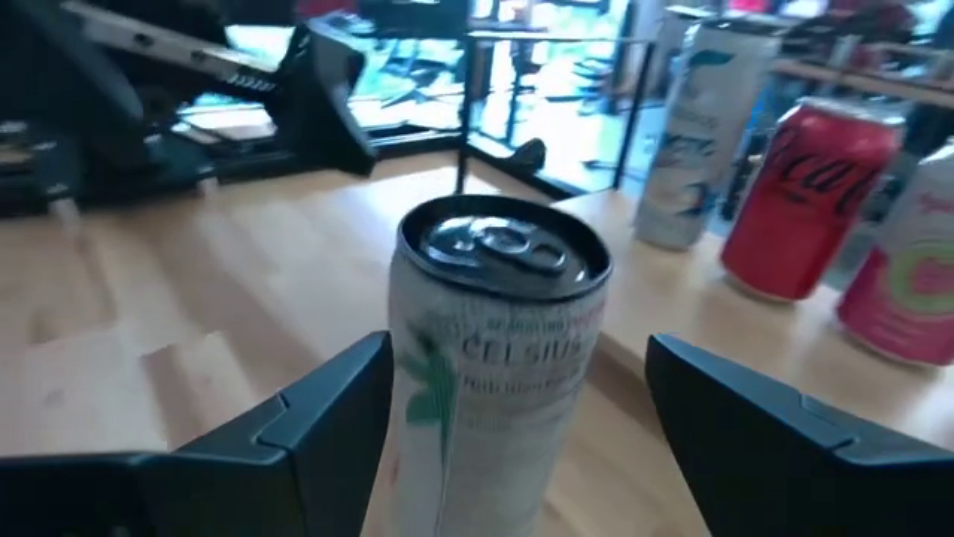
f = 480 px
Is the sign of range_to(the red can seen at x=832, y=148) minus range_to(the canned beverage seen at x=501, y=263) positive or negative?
Positive.
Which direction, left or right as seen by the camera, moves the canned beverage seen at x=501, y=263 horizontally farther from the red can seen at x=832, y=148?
Left.
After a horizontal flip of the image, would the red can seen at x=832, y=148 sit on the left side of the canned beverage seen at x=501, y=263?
Yes.
